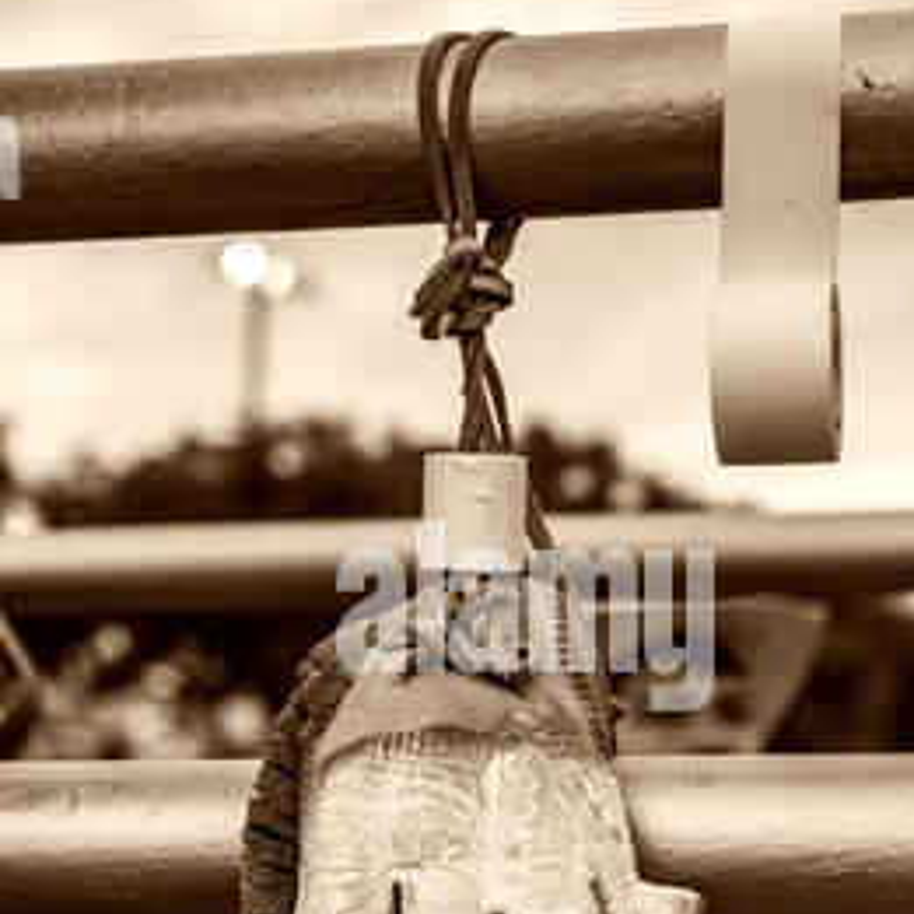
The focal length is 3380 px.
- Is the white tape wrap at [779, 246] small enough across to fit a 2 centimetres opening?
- nope
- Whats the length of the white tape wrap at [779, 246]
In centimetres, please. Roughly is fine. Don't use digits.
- fifteen centimetres
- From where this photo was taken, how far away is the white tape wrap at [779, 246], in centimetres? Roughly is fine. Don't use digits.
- one hundred fifteen centimetres
